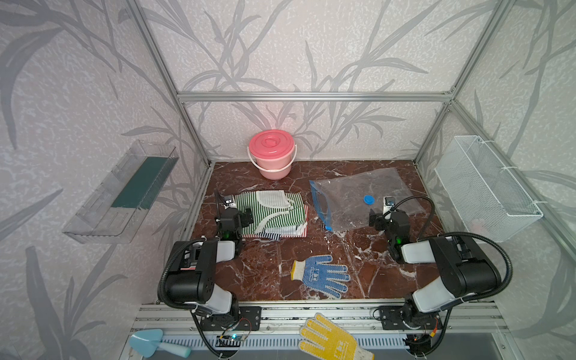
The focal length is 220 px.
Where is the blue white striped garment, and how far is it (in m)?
(273, 233), 0.920 m
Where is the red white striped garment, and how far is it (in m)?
(306, 210), 1.020 m
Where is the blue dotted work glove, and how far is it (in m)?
(314, 272), 0.848 m
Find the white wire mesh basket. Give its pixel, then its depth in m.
(497, 207), 0.623 m
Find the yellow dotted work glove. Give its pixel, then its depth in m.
(328, 340), 0.704 m
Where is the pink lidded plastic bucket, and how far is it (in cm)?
(273, 152), 101.0 cm
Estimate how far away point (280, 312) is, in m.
0.765
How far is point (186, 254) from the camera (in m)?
0.517
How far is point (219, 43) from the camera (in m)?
0.821
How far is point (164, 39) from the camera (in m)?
0.800
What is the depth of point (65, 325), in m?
0.532
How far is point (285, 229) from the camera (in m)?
0.933
